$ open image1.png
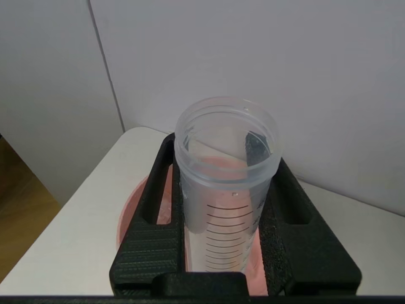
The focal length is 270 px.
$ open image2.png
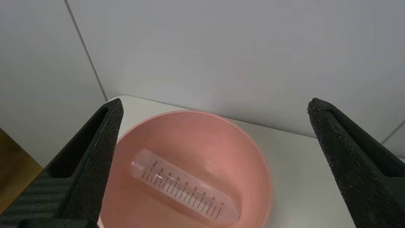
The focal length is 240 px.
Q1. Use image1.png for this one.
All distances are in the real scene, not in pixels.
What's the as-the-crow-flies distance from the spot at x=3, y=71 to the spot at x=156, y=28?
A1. 32.7 centimeters.

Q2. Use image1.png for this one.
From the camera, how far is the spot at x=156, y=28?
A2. 26.7 centimeters.

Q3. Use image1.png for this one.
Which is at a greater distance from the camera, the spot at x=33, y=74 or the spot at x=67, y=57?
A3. The spot at x=33, y=74.

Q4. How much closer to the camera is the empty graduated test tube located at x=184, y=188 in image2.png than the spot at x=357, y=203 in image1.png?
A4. 10.7 centimeters.

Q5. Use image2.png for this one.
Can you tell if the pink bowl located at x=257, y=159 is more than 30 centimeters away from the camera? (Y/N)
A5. N.

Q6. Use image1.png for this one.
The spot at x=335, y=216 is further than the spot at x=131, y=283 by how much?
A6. 26.6 centimeters.

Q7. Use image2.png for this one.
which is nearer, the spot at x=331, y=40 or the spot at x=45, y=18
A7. The spot at x=331, y=40.

